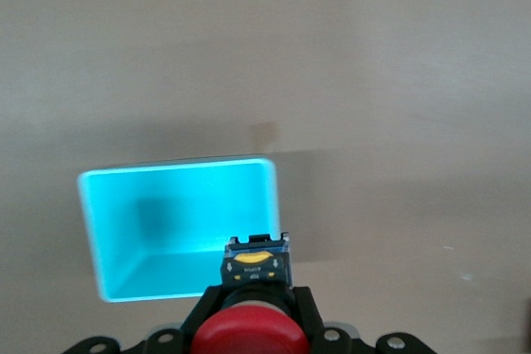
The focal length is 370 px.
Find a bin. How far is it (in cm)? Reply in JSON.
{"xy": [165, 221], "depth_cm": 35.4}
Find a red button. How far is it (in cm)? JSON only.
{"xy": [249, 347], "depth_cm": 11.4}
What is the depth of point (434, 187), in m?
0.351
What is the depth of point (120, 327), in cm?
37.6
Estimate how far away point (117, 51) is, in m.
0.326
